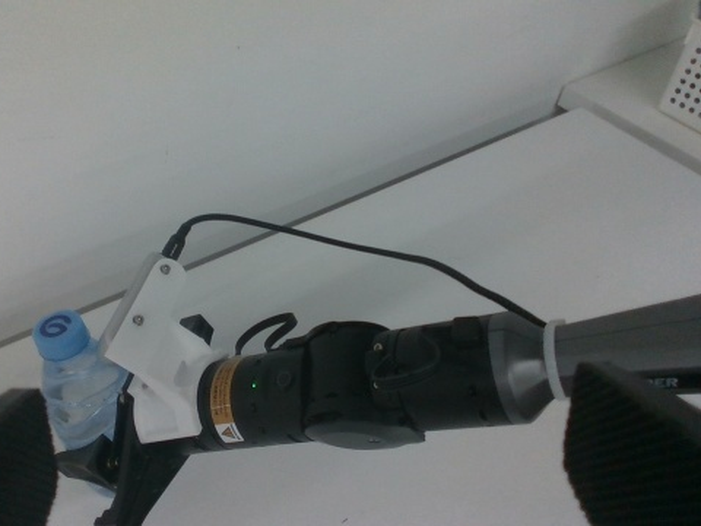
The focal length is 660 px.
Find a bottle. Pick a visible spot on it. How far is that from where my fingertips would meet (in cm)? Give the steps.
Where the fingertips would meet: at (308, 425), depth ≈ 11.9 cm
Bottle: at (82, 379), depth ≈ 42.7 cm
Ahead = object depth - fingertip depth = 42.7 - 11.9 = 30.8 cm
Right of the fingertips ≈ -13.6 cm
Down from the fingertips ≈ 4.4 cm
Straight-line distance = sqrt(ahead^2 + right^2 + down^2) = sqrt(30.8^2 + (-13.6)^2 + 4.4^2) = 34.0 cm
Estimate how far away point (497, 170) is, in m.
0.827
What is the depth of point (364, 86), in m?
0.742
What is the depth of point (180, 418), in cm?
40.7
